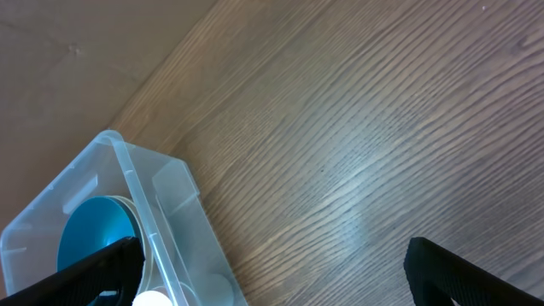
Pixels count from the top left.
depth from camera for point (x=269, y=251)
(Unit: inches) Reply in plain English. Answer: 14.7 inches, roughly.
Where along the depth axis is point (x=207, y=69), counting from the camera in inches? Reply in plain English. Answer: About 18.2 inches from the camera.
Find the distance between point (x=269, y=251) and point (x=107, y=230). (Unit: inches) Reply in plain English. Answer: roughly 10.6 inches
Need the closer of point (x=58, y=293) and point (x=63, y=155) to the camera. Reply in plain English. Answer: Point (x=58, y=293) sits closer.
how far point (x=58, y=293) from point (x=63, y=155)
(Unit: inches) Reply in plain English. Answer: It's about 24.2 inches.
